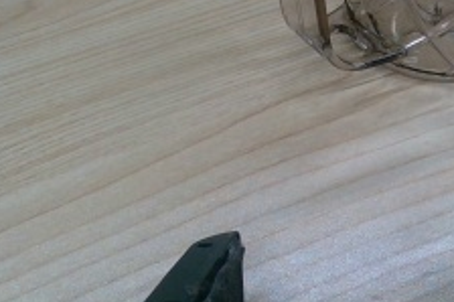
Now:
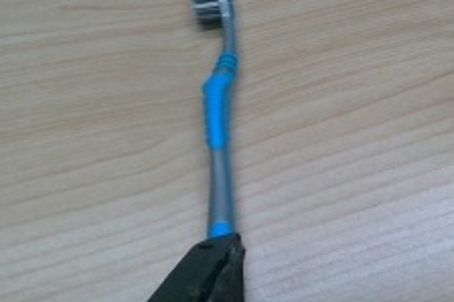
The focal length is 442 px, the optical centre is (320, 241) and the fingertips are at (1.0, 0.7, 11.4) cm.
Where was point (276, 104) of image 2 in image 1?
[10, 184]
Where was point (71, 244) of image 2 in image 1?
out of view
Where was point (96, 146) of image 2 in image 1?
out of view
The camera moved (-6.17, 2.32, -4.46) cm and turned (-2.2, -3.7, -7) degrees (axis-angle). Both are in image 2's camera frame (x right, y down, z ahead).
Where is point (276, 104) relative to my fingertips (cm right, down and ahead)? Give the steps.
Match in image 1: (10, 184)
Lens distortion: small
With the camera's turn undone = (10, 184) rotated by (2.2, 3.7, 7) degrees = (59, 135)
Disparity in x = 59 - 276 = -217 px
Pixels from centre = 59 - 320 = -261 px
Depth = (focal length * move right - pixels from centre * move ahead) / disparity = (442 * (-6.17) - (-261) * (-4.46)) / (-217) = (-2727.14 - 1164.06) / (-217) = -3891.2 / (-217) = 17.9 cm
Right of the camera = (x - centre x) * depth / focal length = (276 - 320) * 17.9 / 442 = -1.8 cm
Down from the camera = (y - centre y) * depth / focal length = (104 - 241) * 17.9 / 442 = -5.5 cm
Offset = (right, down, depth) - fingertips = (-1.8, -5.5, 17.9) - (1.0, 0.7, 11.4) = (-2.8, -6.2, 6.5) cm
Would the fingertips close on that exact spot? no
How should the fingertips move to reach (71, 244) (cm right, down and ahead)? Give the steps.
Match in image 1: out of view, so can't triangulate
Depth ≈ 14.6 cm
Right of the camera = (x - centre x) * depth / focal length = (71 - 320) * 14.6 / 442 = -8.2 cm
Down from the camera = (y - centre y) * depth / focal length = (244 - 241) * 14.6 / 442 = 0.1 cm
Offset = (right, down, depth) - fingertips = (-8.2, 0.1, 14.6) - (1.0, 0.7, 11.4) = (-9.2, -0.6, 3.2) cm
Would the fingertips close on that exact spot? no
